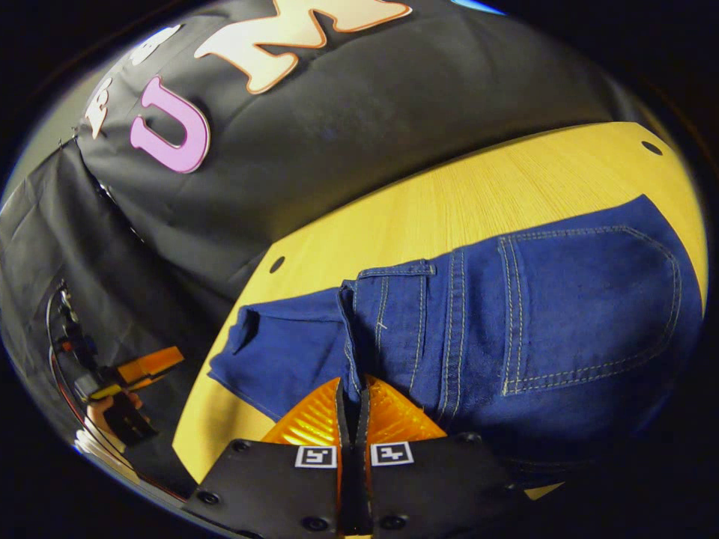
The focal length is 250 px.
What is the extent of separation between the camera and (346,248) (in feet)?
1.201

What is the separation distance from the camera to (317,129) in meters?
0.338

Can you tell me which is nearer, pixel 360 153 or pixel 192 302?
pixel 360 153

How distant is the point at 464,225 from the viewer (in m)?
0.245

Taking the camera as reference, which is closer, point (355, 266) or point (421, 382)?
point (421, 382)

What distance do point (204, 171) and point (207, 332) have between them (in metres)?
0.642

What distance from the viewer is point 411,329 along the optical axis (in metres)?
0.136

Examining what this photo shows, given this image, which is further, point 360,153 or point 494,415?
point 360,153

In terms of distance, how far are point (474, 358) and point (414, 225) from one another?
23.0cm

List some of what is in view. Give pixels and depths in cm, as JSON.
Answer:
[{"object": "jeans", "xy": [529, 322], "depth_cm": 9.5}]

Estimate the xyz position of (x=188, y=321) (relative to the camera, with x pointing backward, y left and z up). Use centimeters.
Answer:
(-67.9, 61.1, -20.8)

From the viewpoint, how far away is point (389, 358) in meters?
0.131

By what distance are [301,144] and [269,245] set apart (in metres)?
0.326

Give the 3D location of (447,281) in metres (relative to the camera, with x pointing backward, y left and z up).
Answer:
(-0.142, -0.055, -0.008)

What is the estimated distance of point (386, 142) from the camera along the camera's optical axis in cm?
35.0

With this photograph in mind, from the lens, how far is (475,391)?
3.64 inches

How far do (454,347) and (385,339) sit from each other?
0.044 meters

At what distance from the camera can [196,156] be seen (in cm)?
37.2
